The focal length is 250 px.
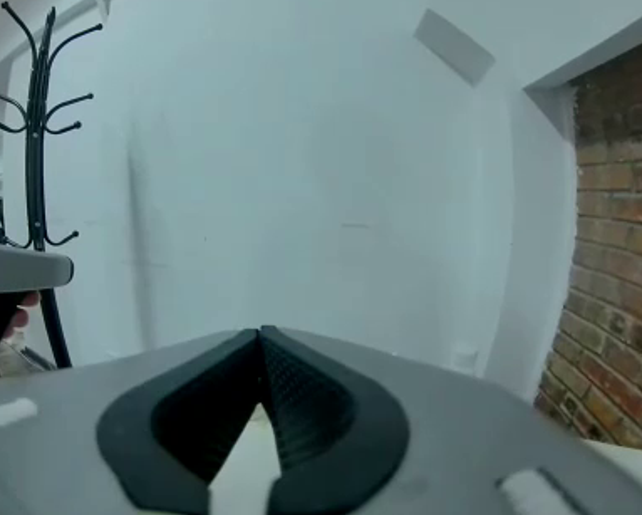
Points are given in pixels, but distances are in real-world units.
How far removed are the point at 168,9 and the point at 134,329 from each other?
131.7 cm

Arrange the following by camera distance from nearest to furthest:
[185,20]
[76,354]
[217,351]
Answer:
[217,351] → [185,20] → [76,354]

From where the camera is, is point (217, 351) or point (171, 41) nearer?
point (217, 351)

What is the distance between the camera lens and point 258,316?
2.669 ft

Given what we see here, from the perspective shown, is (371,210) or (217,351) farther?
(371,210)

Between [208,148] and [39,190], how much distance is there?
0.520 meters

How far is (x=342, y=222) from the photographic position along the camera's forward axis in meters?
0.732

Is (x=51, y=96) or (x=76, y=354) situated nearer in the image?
(x=51, y=96)

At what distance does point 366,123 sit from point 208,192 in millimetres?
526

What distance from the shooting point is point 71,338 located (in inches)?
37.19

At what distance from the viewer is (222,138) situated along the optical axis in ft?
2.235

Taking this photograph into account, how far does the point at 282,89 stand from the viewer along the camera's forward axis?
2.103 ft

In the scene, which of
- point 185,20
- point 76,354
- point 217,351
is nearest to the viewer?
point 217,351

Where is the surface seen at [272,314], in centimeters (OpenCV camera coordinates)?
(-14.9, 18.5, 80.9)

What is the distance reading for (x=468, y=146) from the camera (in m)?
0.665

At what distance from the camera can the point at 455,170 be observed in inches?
26.89

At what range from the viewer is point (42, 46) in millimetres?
257

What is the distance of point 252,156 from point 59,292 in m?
1.233

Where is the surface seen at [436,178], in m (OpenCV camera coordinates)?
(0.334, -0.208, 0.691)

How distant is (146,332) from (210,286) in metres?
0.396

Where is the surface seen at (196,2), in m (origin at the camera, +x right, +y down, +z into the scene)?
(-0.400, -0.905, 0.544)

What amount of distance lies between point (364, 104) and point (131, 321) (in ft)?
3.846

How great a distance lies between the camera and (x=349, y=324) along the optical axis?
0.802 metres
